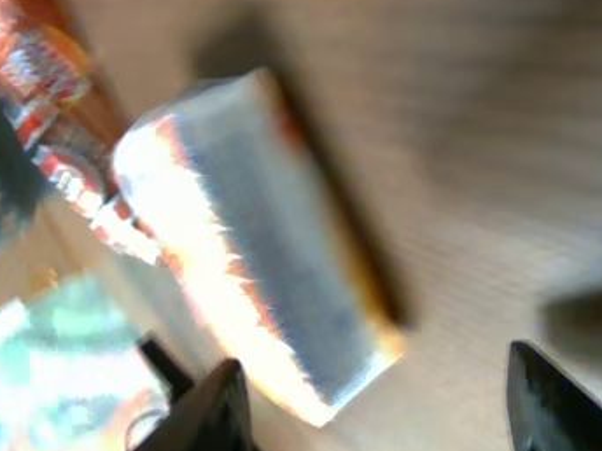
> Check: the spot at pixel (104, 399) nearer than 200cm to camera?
yes
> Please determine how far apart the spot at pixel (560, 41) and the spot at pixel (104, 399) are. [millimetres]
1156
